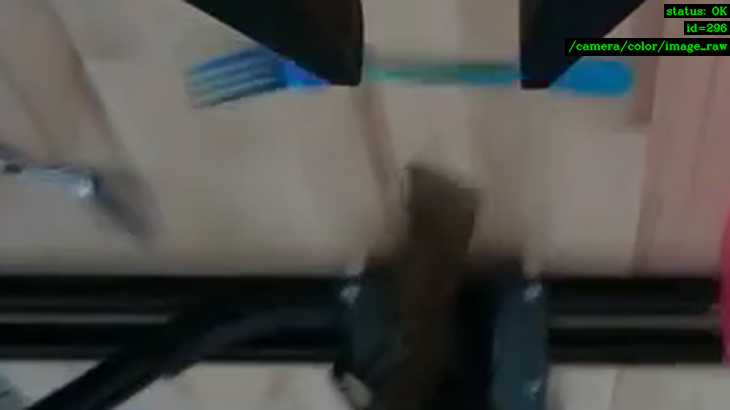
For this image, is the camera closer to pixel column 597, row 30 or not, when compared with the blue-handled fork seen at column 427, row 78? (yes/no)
yes
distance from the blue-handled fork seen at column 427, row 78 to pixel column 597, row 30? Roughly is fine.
27 cm
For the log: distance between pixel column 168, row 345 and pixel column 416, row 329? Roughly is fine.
15 cm
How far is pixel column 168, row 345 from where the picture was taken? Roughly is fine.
46 cm
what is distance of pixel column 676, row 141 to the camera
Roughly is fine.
35 cm
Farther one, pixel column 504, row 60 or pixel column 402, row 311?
pixel column 402, row 311
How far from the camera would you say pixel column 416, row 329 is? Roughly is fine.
43 cm
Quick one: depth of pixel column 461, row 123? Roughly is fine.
37 cm
